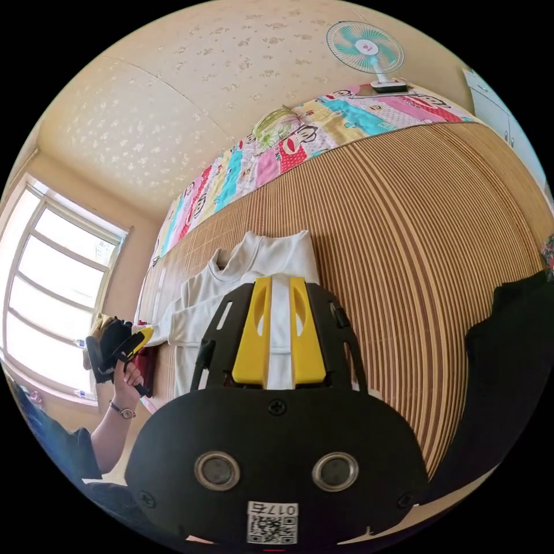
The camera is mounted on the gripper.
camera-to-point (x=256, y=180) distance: 21.7 inches
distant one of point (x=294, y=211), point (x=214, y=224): point (x=214, y=224)
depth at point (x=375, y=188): 10.4 inches
